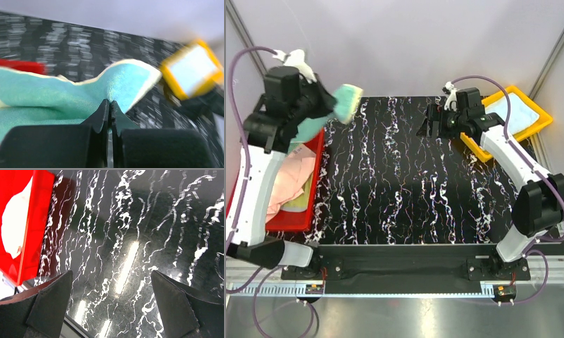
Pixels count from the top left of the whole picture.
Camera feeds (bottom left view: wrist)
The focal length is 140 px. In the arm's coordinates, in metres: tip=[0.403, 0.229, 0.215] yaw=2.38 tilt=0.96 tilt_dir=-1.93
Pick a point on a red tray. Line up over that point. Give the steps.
Red tray: at (36, 212)
Where the gripper would land: (155, 262)
Error right in the picture ≈ -0.378 m
Error up in the picture ≈ 0.163 m
Picture right, in the arm's axes = (cos(yaw), sin(yaw)) = (cos(2.38), sin(2.38)) = (-0.724, 0.690)
Picture up, in the arm's axes = (-sin(yaw), cos(yaw)) = (-0.690, -0.724)
Move = error right × picture right + error up × picture up = -0.378 × (-0.724, 0.690) + 0.163 × (-0.690, -0.724) = (0.161, -0.379) m
New position = tip + move = (0.403, 0.229) + (0.161, -0.379) = (0.564, -0.150) m
Distance to move = √(0.161² + (-0.379)²) = 0.412 m
Lined up to begin with (within 0.02 m)? 0.412 ≥ 0.02, so no
